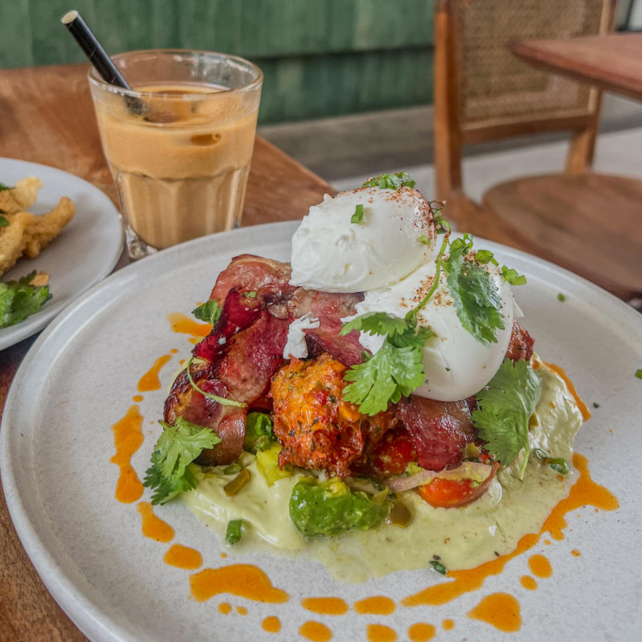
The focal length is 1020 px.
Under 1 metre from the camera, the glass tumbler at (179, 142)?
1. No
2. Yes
2.
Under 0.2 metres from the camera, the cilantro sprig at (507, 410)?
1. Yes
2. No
2.
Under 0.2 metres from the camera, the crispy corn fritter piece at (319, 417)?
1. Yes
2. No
2.
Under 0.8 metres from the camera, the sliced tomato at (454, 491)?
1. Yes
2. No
1.
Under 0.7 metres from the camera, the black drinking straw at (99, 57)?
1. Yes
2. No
1.
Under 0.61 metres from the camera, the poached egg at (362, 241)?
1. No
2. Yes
2.
